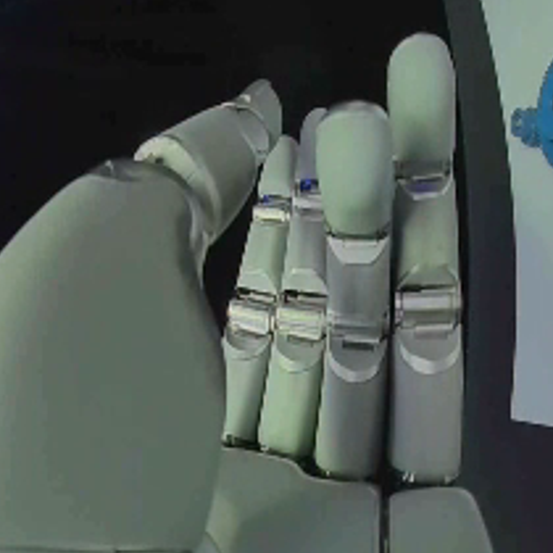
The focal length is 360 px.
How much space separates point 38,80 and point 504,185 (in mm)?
909

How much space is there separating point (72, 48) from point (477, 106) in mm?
823

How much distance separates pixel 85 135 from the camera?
25.56 inches

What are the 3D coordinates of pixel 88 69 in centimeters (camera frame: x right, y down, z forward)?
(-41.1, -37.5, 67.0)

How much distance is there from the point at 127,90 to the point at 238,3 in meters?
0.29

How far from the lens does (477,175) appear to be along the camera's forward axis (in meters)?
0.33

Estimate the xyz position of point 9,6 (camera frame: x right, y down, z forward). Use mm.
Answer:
(-738, -627, 708)

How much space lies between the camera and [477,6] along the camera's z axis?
0.974 ft

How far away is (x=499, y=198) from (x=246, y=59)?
542 millimetres

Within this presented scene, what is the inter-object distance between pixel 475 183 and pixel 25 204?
796mm

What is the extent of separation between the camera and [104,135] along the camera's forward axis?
0.65m

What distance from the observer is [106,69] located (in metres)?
0.67

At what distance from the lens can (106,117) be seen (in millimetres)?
654

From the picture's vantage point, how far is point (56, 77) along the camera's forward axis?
0.67 metres

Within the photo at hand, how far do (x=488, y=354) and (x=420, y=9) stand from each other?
2.144 ft

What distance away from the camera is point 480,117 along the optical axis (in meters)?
0.32

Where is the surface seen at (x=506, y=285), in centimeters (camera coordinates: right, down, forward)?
(19.5, 0.9, 27.7)

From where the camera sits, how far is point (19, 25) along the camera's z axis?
69.6 centimetres
